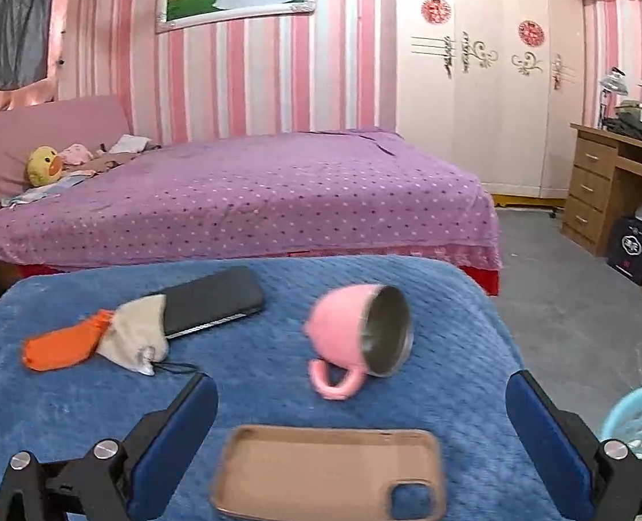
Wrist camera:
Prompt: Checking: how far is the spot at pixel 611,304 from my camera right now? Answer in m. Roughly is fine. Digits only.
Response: 1.2

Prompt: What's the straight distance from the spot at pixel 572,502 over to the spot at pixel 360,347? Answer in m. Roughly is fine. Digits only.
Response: 0.2

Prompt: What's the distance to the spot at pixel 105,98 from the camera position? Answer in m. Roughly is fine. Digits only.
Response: 2.3

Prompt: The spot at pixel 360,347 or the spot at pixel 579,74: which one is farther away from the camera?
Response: spot at pixel 579,74

